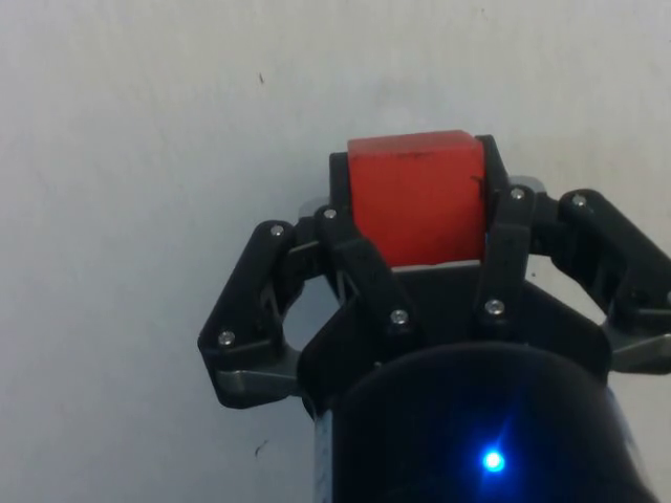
Input: Where along the depth axis is pixel (104, 225), counting from the camera? (Unit: millimetres) Digits only.
Output: 392
Input: Depth to pixel (106, 150), please. (Unit: millimetres) Digits only.
Output: 377
Input: Nearer to camera: pixel (575, 145), or pixel (18, 450)?
Output: pixel (575, 145)
Input: What depth does the camera see pixel (83, 227) at? (Unit: millimetres) Digits only.
Output: 393
Input: Tell me the distance between pixel (104, 225) and pixel (575, 145). (Unit: millimetres) Digits only.
Output: 281
Input: Camera-to-pixel (235, 161) range? (Unit: millimetres) Digits only.
Output: 375
